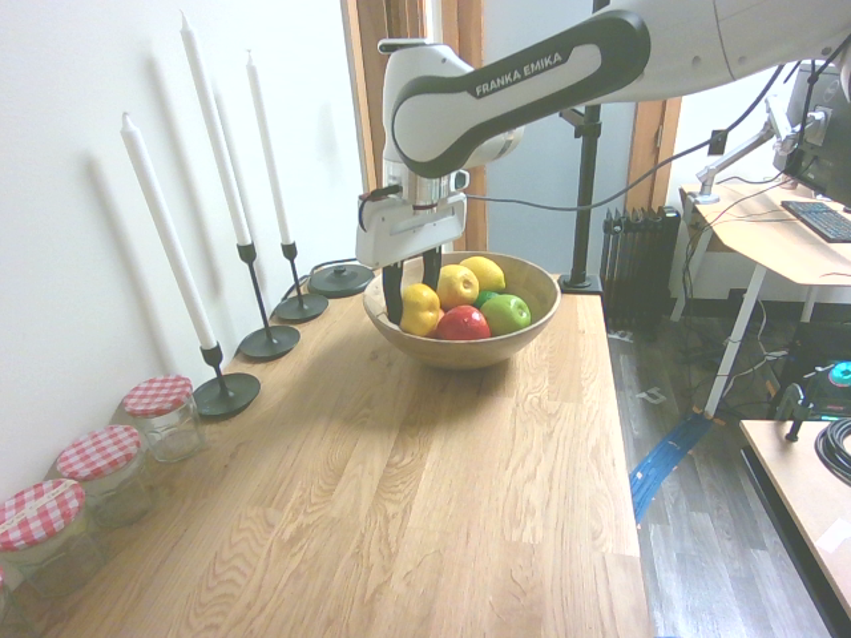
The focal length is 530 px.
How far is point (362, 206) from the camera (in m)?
0.631
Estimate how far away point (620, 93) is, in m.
0.458
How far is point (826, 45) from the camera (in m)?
0.419
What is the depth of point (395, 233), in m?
0.670
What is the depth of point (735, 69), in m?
0.453
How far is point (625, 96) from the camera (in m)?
0.464
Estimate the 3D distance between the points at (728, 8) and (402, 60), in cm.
33.0
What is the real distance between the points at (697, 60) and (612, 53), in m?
0.072
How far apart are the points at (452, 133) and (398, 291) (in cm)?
26.4
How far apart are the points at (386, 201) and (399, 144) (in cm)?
12.7
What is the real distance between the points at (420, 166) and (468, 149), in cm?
5.4
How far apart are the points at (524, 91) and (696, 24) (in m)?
0.140
